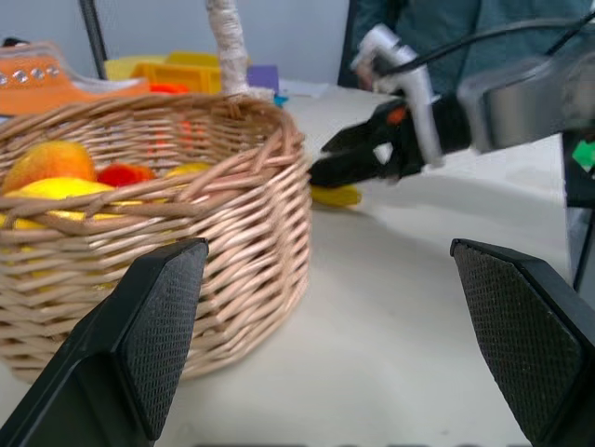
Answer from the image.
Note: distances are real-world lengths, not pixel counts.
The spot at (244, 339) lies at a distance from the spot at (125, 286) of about 13 centimeters.
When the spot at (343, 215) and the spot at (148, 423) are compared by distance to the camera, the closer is the spot at (148, 423).
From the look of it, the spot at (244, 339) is 19 centimeters from the camera.
